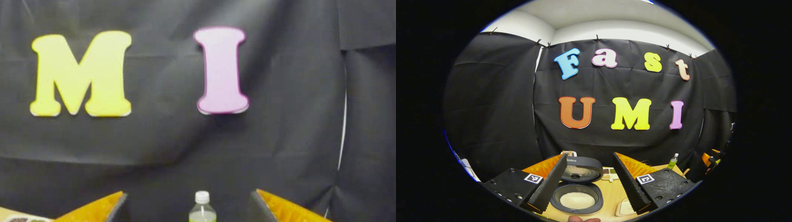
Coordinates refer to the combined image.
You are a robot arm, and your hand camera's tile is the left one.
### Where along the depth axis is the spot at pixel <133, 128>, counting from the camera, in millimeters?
About 751 mm.

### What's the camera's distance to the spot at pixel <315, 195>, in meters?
The depth is 0.803 m.

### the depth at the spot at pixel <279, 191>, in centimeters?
I'd estimate 79.9 cm.

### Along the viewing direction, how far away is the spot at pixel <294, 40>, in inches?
Roughly 30.9 in.

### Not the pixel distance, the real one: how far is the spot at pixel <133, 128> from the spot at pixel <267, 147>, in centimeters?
approx 44.9 cm

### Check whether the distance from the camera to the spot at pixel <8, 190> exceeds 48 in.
no

